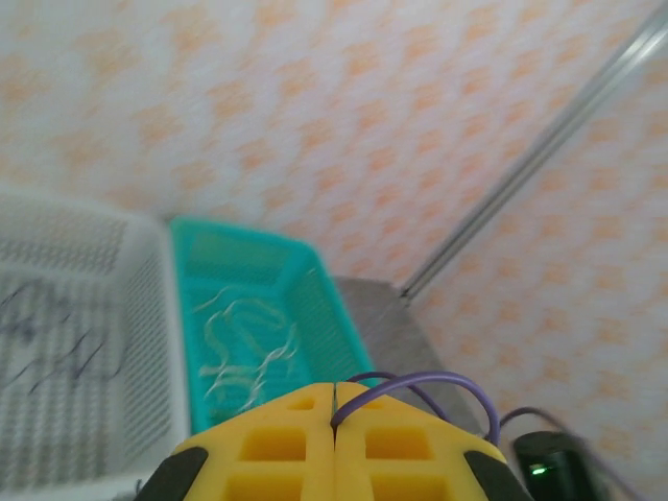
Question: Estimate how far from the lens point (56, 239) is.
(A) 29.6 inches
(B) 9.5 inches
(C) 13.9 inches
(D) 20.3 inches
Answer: D

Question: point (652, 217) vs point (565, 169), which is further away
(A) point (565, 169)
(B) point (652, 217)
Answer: A

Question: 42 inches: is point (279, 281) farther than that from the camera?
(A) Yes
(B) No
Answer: B

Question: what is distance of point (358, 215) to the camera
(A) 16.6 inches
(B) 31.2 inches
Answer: B

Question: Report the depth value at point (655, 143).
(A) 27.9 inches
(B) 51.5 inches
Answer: A

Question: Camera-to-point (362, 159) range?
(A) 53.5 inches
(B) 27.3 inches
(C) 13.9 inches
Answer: B

